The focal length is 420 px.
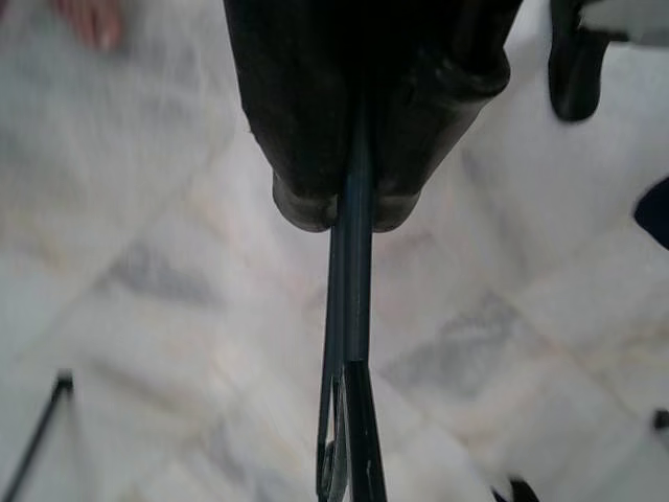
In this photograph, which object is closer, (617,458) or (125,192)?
(125,192)

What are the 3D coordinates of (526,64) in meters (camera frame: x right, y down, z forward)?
(0.275, -0.278, 0.602)

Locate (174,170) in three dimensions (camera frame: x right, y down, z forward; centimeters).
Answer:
(-25.1, -13.0, 63.8)

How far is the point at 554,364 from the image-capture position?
2.395ft

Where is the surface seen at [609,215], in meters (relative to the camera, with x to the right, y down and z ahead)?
(0.433, -0.062, 0.656)

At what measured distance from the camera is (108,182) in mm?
641

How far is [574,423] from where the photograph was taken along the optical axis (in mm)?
783

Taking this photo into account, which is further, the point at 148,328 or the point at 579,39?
the point at 148,328

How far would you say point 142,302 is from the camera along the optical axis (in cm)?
68.6

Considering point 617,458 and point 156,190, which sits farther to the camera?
point 617,458

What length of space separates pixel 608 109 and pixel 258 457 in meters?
0.822

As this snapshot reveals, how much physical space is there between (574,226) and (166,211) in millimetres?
646

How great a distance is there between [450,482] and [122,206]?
76.9 cm

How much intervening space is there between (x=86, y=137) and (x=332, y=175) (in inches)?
27.24

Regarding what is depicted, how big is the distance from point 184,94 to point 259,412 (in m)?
0.541

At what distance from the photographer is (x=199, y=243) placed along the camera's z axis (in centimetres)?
66.0

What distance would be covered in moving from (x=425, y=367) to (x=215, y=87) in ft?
1.848

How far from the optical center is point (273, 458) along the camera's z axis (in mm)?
764

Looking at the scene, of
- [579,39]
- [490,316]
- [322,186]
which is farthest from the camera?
[490,316]

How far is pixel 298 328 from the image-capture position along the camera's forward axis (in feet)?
2.293

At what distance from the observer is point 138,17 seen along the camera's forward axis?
58.8cm

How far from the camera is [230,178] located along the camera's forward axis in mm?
638

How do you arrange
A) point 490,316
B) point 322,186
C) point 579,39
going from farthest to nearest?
point 490,316
point 579,39
point 322,186
